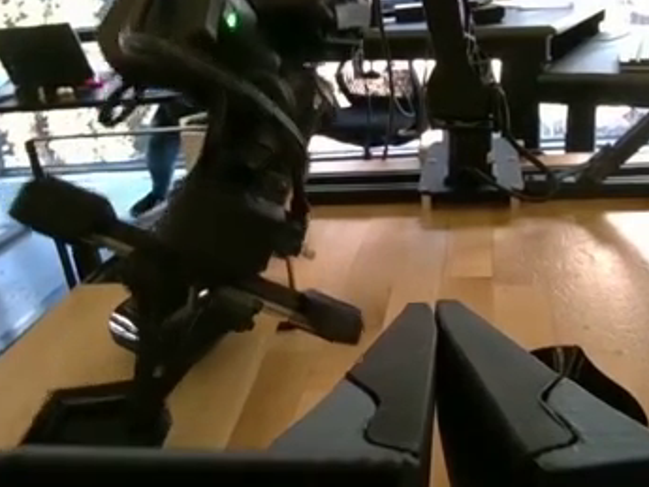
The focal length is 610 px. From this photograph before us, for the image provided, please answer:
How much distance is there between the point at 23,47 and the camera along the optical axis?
200.3 centimetres

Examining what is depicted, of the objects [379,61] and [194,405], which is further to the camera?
[379,61]

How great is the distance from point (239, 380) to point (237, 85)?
207mm

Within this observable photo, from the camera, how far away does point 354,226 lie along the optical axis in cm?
72.1

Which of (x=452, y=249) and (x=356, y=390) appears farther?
(x=452, y=249)

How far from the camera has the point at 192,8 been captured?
29.5 centimetres

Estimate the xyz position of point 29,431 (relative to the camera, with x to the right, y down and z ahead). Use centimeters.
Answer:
(-17.5, 11.2, 37.7)

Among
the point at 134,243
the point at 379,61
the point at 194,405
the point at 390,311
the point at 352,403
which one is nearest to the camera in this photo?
the point at 352,403

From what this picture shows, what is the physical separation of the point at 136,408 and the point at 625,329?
0.367m

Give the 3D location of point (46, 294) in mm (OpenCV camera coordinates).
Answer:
(-1026, 187, 2335)

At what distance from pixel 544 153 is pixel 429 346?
2.736ft

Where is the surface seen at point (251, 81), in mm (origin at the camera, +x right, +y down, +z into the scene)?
(-38, -85, 319)

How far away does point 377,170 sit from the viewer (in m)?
0.841

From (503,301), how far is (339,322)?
23.1cm

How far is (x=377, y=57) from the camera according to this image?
1.240 metres

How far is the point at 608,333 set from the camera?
0.467 metres

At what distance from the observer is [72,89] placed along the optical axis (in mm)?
2050

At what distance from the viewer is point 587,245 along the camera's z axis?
608 millimetres

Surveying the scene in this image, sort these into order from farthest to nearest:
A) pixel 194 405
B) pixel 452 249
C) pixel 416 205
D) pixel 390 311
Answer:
pixel 416 205, pixel 452 249, pixel 390 311, pixel 194 405

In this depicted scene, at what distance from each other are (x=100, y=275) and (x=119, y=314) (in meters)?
0.195

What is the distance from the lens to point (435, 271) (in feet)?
1.946

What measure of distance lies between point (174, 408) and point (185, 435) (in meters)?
0.029

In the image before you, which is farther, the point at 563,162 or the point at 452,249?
the point at 563,162
